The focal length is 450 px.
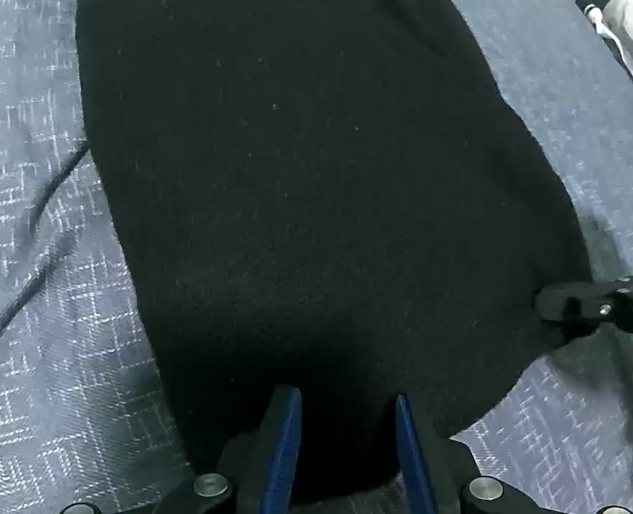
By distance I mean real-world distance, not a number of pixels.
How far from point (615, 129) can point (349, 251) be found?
402 millimetres

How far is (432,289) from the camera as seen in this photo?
170mm

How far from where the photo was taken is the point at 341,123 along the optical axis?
18.4 centimetres

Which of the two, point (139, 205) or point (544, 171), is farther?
point (544, 171)

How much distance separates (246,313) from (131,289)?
0.053 m

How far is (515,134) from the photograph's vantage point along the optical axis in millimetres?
222

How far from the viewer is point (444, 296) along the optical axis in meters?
0.171

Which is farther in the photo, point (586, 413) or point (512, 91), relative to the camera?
point (512, 91)

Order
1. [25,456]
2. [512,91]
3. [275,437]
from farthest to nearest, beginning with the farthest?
[512,91] > [25,456] > [275,437]

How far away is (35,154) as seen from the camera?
0.519ft

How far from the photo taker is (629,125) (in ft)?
1.335

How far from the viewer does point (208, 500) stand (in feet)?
0.232

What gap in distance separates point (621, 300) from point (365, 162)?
13.3 cm

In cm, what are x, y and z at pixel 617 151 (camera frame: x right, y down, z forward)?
(30.1, -11.1, 36.3)

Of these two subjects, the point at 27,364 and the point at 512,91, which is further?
the point at 512,91

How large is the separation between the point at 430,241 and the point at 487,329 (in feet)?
0.146

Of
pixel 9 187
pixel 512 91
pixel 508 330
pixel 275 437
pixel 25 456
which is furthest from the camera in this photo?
pixel 512 91

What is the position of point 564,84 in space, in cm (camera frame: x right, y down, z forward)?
(24.6, -17.7, 37.2)

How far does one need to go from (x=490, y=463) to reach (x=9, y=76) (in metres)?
0.295

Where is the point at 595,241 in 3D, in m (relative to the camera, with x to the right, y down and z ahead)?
(0.208, -0.013, 0.285)

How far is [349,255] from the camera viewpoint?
0.532 feet

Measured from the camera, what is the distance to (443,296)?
17.1 centimetres

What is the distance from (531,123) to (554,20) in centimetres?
26.6
